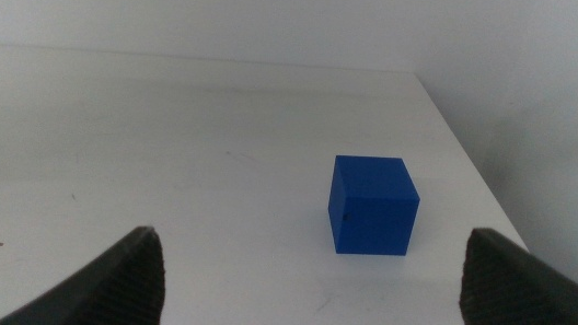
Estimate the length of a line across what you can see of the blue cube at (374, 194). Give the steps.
Physical size: about 6.9 cm
Edges: (372, 253), (376, 156)
Size in the image = sqrt((376 - 372)^2 + (253 - 156)^2) = 97 px
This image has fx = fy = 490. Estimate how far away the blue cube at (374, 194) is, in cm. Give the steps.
Depth = focal length * physical size / size in the image = 490 * 6.9 / 97 = 34.9 cm
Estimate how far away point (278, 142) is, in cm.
47.1
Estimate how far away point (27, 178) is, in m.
0.39
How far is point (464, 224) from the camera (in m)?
0.39
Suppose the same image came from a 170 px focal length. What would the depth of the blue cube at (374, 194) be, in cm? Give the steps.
Depth = focal length * physical size / size in the image = 170 * 6.9 / 97 = 12.1 cm
